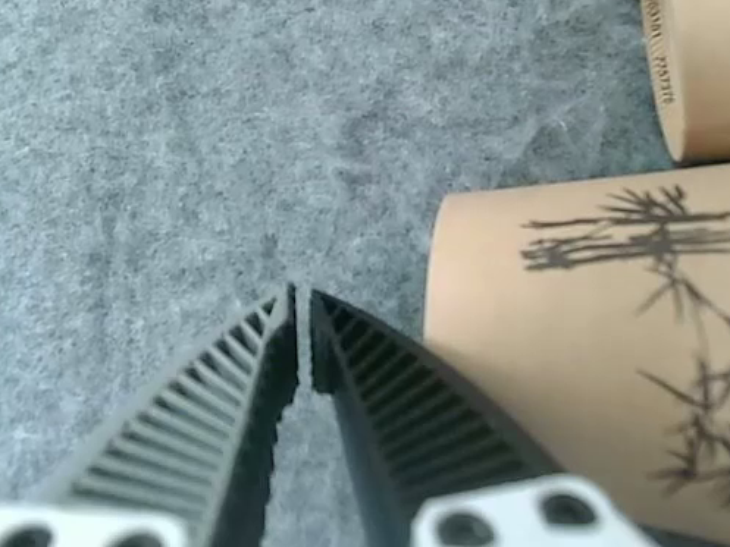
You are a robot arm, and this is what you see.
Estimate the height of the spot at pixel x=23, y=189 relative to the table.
0.0 centimeters.
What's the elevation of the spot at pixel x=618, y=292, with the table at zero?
4.9 centimeters.
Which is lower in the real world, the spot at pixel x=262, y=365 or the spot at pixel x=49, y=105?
The spot at pixel x=49, y=105.
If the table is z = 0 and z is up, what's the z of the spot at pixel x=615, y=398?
4.7 centimeters.
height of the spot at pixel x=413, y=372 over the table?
5.0 centimeters.
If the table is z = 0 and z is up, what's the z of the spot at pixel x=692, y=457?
4.8 centimeters.
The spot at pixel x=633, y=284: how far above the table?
5.0 centimeters.
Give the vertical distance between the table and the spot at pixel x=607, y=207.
4.4 centimeters.
